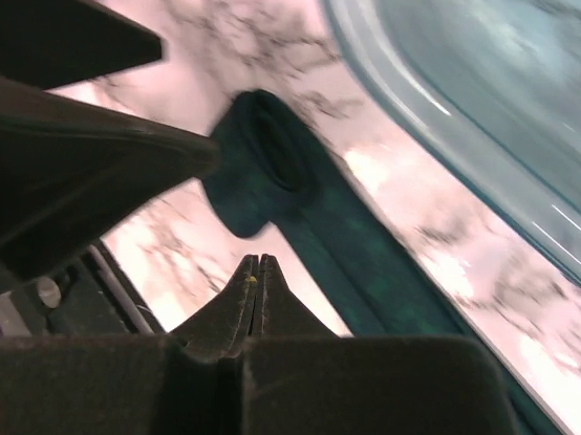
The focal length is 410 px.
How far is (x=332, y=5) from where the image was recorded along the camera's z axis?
0.196 meters

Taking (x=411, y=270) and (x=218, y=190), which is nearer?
(x=411, y=270)

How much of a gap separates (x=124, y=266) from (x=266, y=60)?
0.192m

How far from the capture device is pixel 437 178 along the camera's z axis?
7.59 inches

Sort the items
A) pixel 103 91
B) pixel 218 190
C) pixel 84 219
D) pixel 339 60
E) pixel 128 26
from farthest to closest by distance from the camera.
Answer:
pixel 103 91 → pixel 218 190 → pixel 339 60 → pixel 128 26 → pixel 84 219

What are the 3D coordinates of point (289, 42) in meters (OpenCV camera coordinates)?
(0.000, -0.090, 0.210)

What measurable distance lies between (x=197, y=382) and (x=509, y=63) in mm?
180

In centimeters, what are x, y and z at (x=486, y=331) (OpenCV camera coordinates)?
(9.3, 5.4, 19.9)

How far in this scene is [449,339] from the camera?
3.5 centimetres

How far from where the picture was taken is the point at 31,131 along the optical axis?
10.9 cm

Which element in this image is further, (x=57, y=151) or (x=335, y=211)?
(x=335, y=211)

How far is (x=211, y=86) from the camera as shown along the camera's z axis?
0.238m

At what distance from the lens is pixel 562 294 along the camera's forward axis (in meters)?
0.180

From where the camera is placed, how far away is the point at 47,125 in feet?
0.356

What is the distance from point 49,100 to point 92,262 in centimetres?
25.2

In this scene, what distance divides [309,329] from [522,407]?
169 millimetres

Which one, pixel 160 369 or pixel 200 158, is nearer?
pixel 160 369

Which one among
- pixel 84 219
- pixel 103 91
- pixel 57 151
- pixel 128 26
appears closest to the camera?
pixel 57 151

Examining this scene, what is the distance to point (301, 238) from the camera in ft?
0.747

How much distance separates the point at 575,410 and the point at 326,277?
0.126m

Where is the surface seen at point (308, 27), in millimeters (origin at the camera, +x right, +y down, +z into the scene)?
(9, -95, 204)

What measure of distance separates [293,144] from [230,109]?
0.042 meters

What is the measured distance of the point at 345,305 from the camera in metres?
0.224
